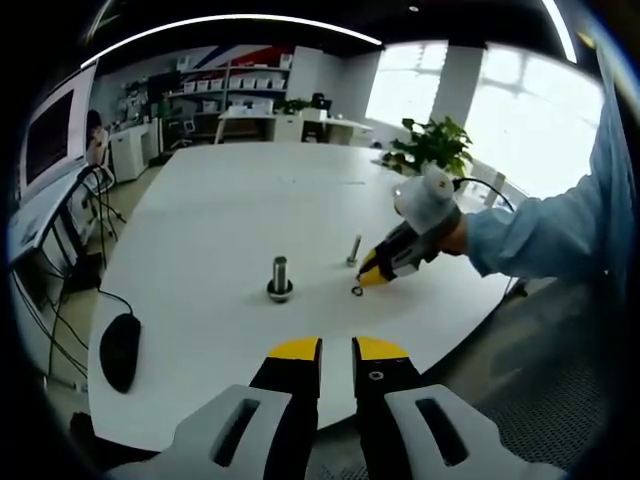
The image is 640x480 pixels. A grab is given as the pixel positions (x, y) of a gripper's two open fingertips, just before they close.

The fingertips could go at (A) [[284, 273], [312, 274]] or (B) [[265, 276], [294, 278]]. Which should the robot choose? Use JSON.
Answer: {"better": "B", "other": "finger_hits_object"}

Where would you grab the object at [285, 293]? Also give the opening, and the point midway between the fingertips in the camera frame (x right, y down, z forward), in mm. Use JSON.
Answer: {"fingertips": [[260, 278], [299, 277]], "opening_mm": 53, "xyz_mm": [-71, 46, 272]}

